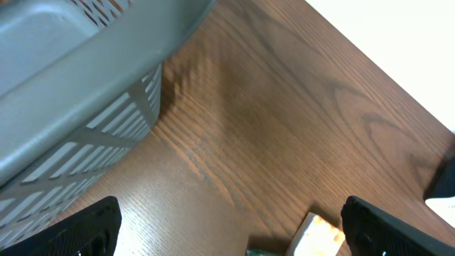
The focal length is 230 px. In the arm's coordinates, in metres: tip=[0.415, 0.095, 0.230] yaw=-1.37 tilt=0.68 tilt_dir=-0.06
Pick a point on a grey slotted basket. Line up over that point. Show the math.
Grey slotted basket: at (71, 84)
Spot straight below the gripper: (193, 184)
Gap right in the picture ≈ -0.057 m
Gap up in the picture ≈ 0.044 m
Picture right, in the arm's axes = (cos(yaw), sin(yaw)) = (cos(-1.37), sin(-1.37)) = (0.199, -0.980)
Picture up, in the arm's axes = (-sin(yaw), cos(yaw)) = (0.980, 0.199)
Move = gap right · picture right + gap up · picture up = -0.057 · (0.199, -0.980) + 0.044 · (0.980, 0.199) = (0.032, 0.065) m
Goal = tip + move = (0.415, 0.095) + (0.032, 0.065) = (0.447, 0.160) m
Length of the move = √(0.032² + 0.065²) = 0.072 m
Lined up to begin with (within 0.02 m)? 0.072 ≥ 0.02, so no
